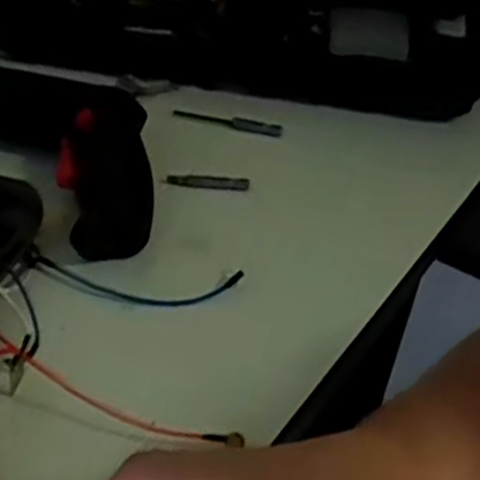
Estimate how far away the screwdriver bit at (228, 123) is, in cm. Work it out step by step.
Edge pixels: (172, 111), (282, 132)
Physical span ≈ 7.1 cm
Span in the image = √((282 - 172)² + (132 - 111)²) = 112 px
Focal length ≈ 790 px
Depth = focal length × physical span / span in the image = 790 × 7.1 / 112 = 50.1 cm
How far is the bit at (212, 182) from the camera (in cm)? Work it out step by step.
Edge pixels: (164, 179), (249, 185)
Physical span ≈ 4.9 cm
Span in the image = √((249 - 164)² + (185 - 179)²) = 85 px
Depth = focal length × physical span / span in the image = 790 × 4.9 / 85 = 45.5 cm
